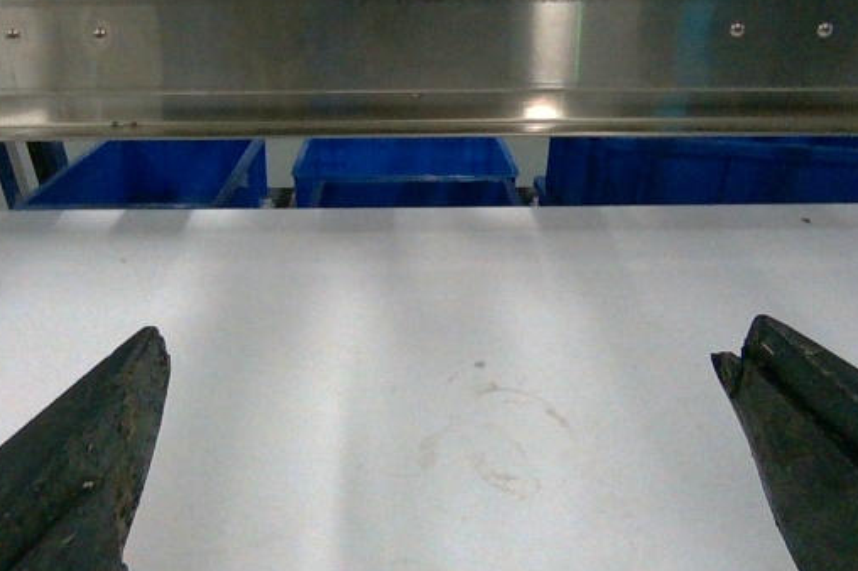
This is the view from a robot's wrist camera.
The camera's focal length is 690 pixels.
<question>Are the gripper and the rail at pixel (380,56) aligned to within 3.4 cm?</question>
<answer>nope</answer>
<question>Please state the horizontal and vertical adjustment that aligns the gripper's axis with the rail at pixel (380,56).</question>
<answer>1 in to the left, 3 in down</answer>
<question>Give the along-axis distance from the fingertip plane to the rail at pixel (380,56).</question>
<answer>14 in</answer>
